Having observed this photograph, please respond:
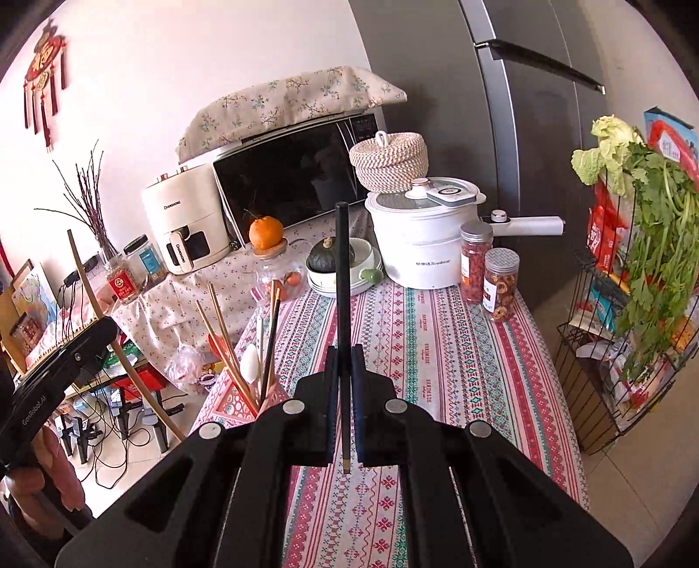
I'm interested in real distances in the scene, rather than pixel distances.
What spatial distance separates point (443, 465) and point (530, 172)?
0.683 metres

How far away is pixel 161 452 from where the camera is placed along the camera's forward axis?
0.623 m

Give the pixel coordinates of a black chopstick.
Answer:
(342,280)

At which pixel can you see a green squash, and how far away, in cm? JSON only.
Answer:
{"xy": [326, 258], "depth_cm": 56.1}

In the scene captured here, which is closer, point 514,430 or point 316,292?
point 514,430

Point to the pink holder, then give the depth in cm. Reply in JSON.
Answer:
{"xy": [227, 404], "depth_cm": 36.1}

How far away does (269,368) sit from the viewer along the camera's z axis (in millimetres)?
291

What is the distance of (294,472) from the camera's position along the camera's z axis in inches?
11.61

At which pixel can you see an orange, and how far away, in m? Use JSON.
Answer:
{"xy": [267, 232], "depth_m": 0.572}

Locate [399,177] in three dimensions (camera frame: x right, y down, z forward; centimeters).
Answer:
(11.0, -22.3, 50.0)

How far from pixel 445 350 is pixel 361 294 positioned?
0.779ft

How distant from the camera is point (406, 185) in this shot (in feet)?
1.694

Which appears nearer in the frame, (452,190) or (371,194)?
(452,190)

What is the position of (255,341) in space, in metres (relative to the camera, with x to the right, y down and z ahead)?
(-0.188, 0.110, 0.537)

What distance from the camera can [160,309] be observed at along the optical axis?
0.686 m

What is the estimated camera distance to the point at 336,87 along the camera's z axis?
53.9cm

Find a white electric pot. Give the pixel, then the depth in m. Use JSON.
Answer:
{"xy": [422, 245], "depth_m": 0.464}

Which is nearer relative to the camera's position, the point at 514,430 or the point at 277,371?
the point at 514,430

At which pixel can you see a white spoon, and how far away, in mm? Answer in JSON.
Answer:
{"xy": [250, 364], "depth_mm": 314}

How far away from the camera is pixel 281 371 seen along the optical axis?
45.6cm

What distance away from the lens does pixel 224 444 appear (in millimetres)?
61

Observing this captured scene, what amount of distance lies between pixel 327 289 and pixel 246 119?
1.475ft

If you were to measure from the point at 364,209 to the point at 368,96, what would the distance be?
342mm
